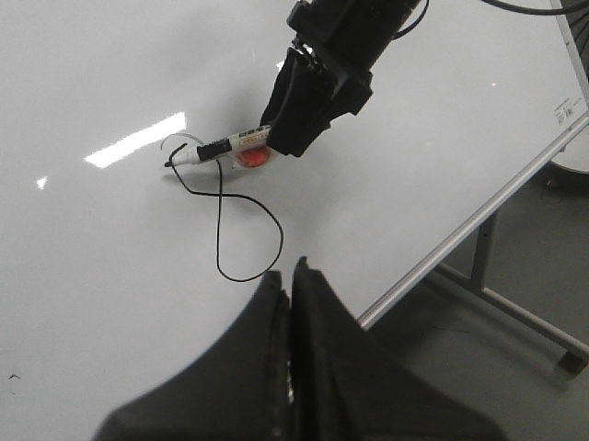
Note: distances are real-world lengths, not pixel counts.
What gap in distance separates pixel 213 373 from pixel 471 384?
131.8cm

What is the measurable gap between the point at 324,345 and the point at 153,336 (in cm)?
32.8

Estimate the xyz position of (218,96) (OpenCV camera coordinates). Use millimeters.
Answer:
(-70, -94, 412)

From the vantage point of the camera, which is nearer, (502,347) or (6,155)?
(6,155)

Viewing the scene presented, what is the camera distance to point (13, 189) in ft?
1.081

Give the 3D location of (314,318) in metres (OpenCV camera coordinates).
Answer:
(0.004, 0.025, 0.094)

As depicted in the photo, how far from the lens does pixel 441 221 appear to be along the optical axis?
544 mm

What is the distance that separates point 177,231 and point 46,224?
9.7 centimetres

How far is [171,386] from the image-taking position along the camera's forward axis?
66 millimetres

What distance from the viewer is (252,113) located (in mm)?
428

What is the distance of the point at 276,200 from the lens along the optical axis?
435 mm

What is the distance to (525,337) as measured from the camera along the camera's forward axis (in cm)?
128.9

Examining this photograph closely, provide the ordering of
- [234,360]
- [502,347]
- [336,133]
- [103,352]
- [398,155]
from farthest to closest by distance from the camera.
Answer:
[502,347]
[398,155]
[336,133]
[103,352]
[234,360]

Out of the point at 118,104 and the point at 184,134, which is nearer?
the point at 118,104

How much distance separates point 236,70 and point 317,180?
0.132m

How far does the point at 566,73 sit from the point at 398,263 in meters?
0.419

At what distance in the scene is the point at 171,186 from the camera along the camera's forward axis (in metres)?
0.388

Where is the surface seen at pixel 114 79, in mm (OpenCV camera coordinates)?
(-147, -98, 369)

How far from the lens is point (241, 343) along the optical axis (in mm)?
83

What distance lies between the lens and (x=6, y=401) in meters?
0.320

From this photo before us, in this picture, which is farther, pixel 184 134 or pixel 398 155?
pixel 398 155

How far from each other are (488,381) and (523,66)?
2.987 ft

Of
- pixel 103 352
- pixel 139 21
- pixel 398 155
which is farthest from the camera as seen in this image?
pixel 398 155
